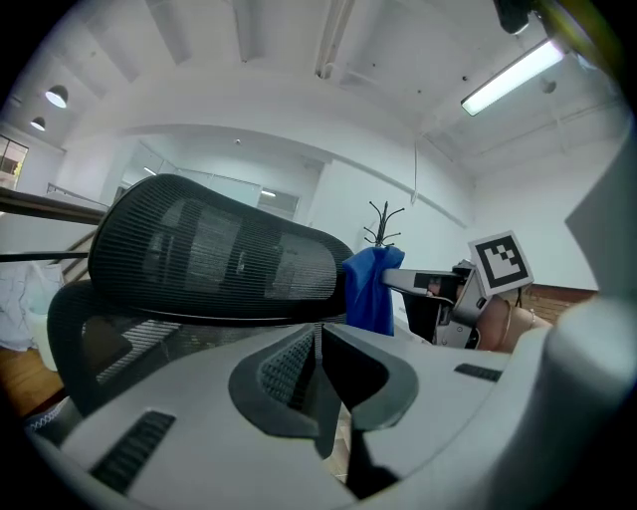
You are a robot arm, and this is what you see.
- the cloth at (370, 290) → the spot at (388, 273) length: 3.7 cm.
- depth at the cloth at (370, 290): 21.5 cm.
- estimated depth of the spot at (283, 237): 23.4 cm.
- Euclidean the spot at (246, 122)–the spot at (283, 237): 177.7 cm.
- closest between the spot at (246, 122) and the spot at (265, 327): The spot at (265, 327).
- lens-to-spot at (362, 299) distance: 21.7 cm.
